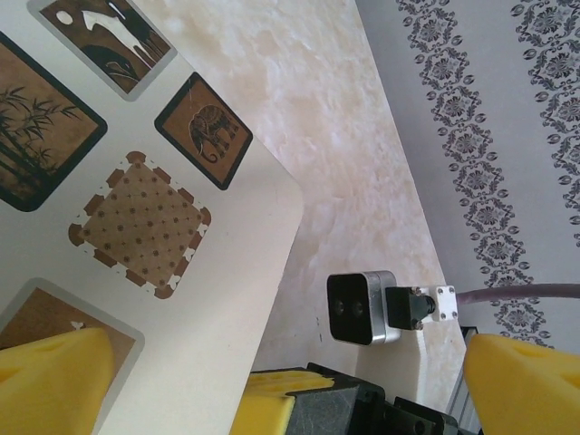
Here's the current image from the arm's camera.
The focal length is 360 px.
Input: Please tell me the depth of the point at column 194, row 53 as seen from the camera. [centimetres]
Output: About 26.7 centimetres.
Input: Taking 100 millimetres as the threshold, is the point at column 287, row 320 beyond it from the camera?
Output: Yes
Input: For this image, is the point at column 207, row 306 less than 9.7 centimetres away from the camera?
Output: No
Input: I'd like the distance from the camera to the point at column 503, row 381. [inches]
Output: 3.1 inches from the camera.
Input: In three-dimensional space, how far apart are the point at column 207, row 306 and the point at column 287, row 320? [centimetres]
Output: Somewhere around 16.4 centimetres.
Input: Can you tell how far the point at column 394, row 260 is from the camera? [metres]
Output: 0.443 metres or so.
